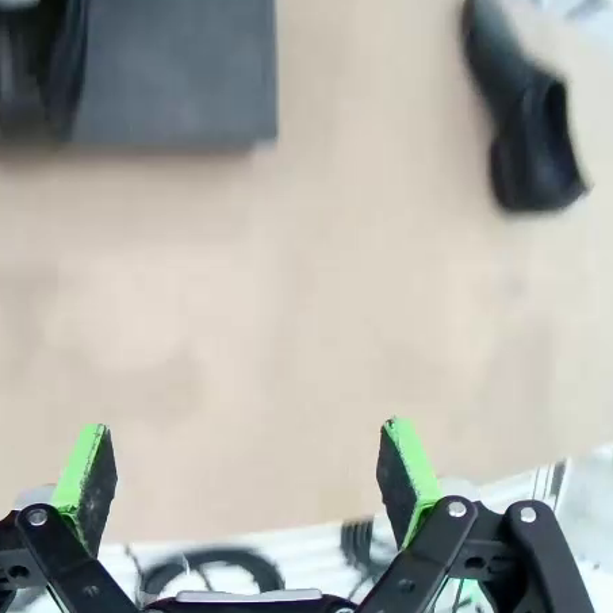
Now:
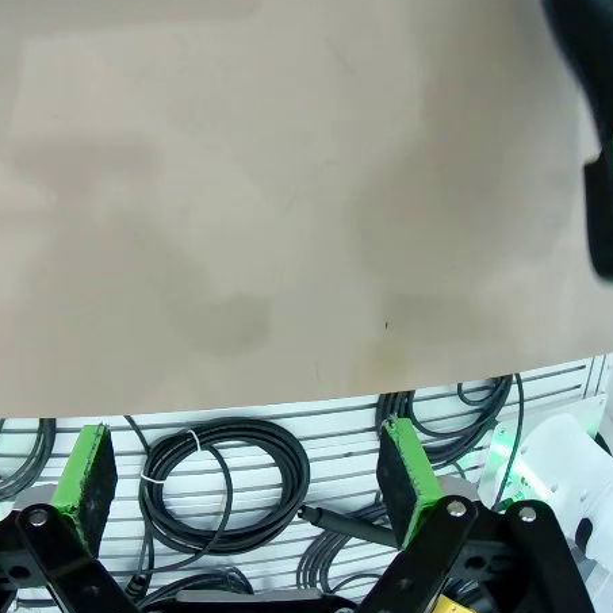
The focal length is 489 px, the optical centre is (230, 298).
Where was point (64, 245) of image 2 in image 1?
[92, 412]
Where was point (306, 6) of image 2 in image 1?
[282, 219]
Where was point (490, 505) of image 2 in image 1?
[452, 604]
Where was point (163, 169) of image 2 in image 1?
[171, 355]
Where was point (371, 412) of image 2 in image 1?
[336, 538]
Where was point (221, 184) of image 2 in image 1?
[216, 366]
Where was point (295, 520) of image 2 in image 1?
out of view
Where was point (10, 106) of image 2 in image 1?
[48, 298]
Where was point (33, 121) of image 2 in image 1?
[68, 312]
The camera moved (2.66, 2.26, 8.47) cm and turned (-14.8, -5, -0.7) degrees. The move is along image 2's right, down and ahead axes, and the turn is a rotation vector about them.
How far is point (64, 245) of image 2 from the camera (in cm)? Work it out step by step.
Match in image 1: (92, 412)
Lens distortion: too large to triangulate
Estimated depth ≈ 27.3 cm
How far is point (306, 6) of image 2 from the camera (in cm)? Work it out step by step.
Match in image 1: (282, 219)
Lens distortion: too large to triangulate
Estimated depth ≈ 25.5 cm
